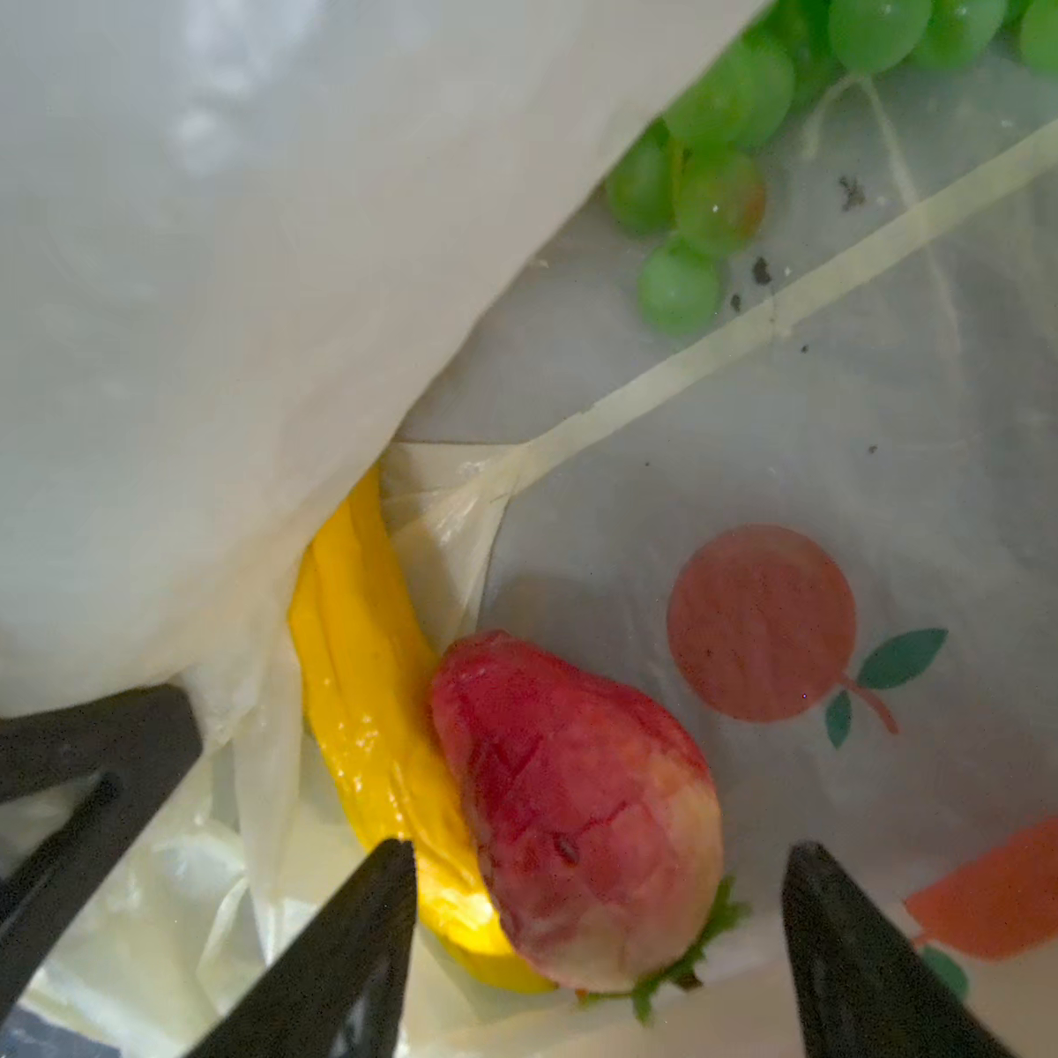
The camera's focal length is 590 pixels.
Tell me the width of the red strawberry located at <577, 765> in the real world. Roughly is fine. Roughly 4 centimetres.
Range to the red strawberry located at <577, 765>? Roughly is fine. Around 10 centimetres.
